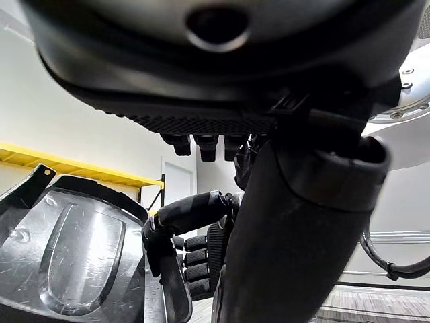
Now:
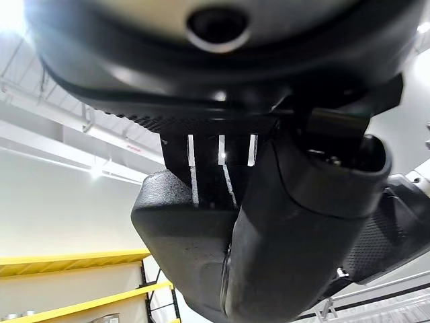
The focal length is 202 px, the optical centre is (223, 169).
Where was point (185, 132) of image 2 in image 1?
on the gripper
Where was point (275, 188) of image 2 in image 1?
on the gripper
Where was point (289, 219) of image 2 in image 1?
on the gripper
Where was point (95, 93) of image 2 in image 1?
on the gripper
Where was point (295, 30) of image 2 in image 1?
on the gripper
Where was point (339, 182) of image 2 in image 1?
on the gripper
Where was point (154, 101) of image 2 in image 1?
on the gripper
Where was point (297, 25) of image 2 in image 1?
on the gripper
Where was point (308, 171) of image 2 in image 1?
on the gripper
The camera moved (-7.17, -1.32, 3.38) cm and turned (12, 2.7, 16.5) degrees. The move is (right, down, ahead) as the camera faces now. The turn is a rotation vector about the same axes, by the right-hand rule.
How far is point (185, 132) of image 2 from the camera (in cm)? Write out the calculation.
Same point in image 1: it moves with the camera, so can't triangulate
Estimated depth ≈ 7.7 cm
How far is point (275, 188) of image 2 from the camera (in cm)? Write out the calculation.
Same point in image 1: it moves with the camera, so can't triangulate
Estimated depth ≈ 6.1 cm
